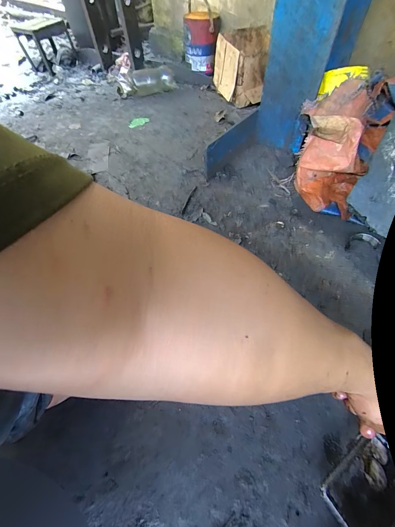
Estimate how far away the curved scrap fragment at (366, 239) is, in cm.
60.8
